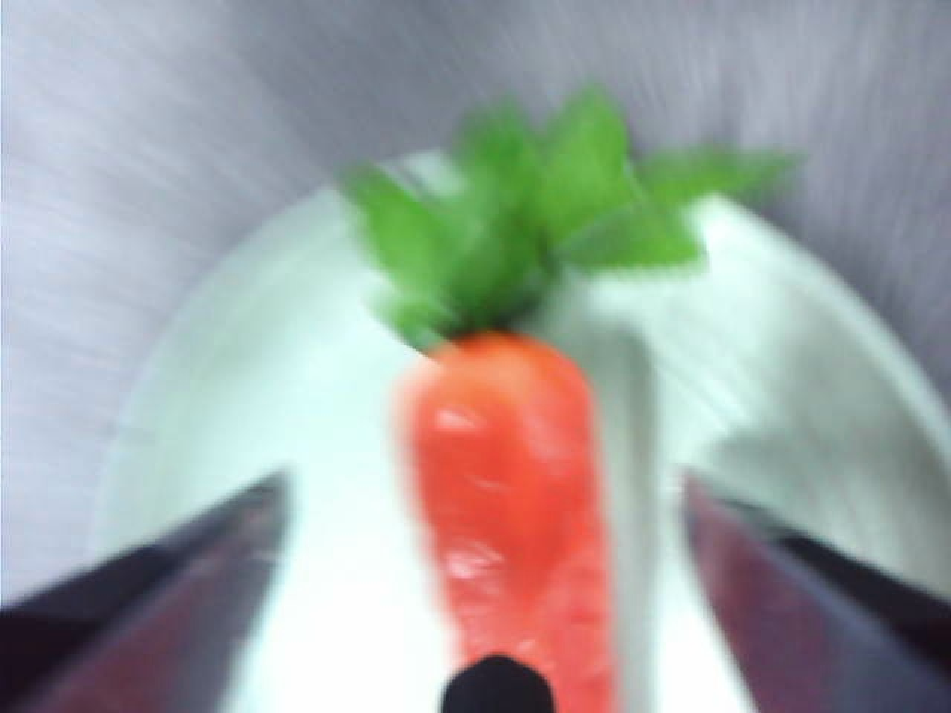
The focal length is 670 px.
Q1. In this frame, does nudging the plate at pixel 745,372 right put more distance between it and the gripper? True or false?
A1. true

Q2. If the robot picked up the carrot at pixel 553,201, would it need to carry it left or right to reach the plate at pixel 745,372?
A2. right

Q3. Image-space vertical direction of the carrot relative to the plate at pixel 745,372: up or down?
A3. up

